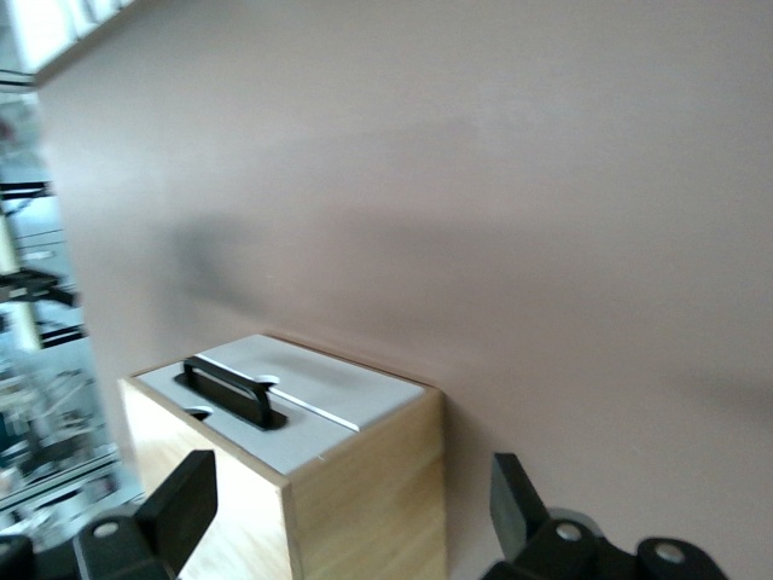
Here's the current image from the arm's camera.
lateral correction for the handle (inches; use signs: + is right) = -5.2
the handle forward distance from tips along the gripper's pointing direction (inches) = 11.5
